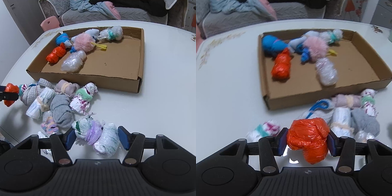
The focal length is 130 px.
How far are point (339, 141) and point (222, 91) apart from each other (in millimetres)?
282

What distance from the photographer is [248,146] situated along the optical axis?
0.10m

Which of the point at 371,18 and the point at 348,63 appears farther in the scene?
the point at 371,18

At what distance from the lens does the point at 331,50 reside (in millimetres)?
343

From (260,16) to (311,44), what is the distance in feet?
2.97

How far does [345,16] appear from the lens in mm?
1286

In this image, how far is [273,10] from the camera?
2.868ft

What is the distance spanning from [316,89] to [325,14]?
3.814 feet

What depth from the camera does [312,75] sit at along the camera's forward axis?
29.9cm

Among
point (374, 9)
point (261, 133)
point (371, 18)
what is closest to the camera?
point (261, 133)

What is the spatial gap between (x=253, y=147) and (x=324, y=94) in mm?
174

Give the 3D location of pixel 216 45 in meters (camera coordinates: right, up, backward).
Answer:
(-0.295, 0.195, -0.389)

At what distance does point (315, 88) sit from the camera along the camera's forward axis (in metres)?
0.28

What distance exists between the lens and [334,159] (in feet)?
0.66

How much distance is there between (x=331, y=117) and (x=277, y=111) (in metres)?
0.11

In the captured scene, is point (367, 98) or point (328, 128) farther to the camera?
point (367, 98)

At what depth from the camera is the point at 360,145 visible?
0.294 feet

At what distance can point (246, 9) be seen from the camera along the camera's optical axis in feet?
2.72

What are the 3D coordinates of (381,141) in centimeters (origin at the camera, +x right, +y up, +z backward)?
(18.2, -9.2, -21.2)

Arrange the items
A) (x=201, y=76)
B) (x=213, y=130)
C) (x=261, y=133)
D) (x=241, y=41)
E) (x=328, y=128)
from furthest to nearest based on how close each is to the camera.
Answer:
(x=241, y=41)
(x=201, y=76)
(x=213, y=130)
(x=261, y=133)
(x=328, y=128)

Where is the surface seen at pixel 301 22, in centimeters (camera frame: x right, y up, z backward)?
(2.2, 31.8, -47.4)

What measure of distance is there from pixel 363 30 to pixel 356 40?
21.6 cm

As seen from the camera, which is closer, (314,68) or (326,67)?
(326,67)
